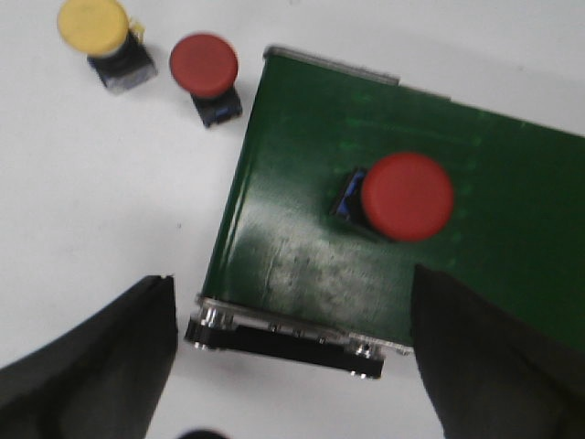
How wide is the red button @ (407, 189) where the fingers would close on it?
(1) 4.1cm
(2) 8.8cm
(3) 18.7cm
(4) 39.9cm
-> 1
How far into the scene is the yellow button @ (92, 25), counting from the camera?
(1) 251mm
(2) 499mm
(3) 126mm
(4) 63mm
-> 1
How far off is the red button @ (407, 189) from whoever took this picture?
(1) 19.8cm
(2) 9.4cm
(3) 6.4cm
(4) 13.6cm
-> 1
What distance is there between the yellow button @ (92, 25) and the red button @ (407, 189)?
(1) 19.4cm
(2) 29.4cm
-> 1
